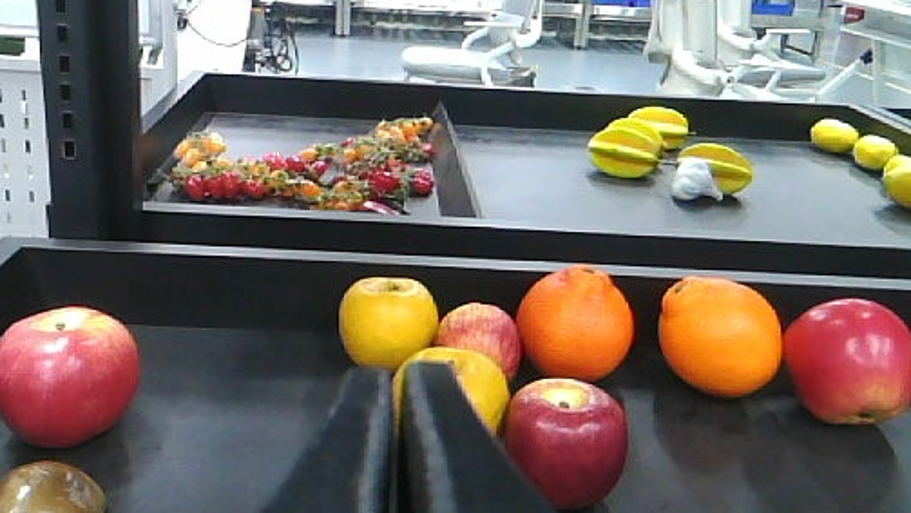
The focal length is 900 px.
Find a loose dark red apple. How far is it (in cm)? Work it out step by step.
Location: (567, 439)
Opposite edges: (565, 379), (565, 510)
Size in pixels = 510 - 379 = 131 px
True size ≈ 8.0 cm
Depth = focal length * true size / size in pixels = 900 * 8.0 / 131 = 55.0 cm
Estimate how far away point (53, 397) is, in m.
0.561
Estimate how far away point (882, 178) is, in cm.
135.2
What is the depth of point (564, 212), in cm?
112.3
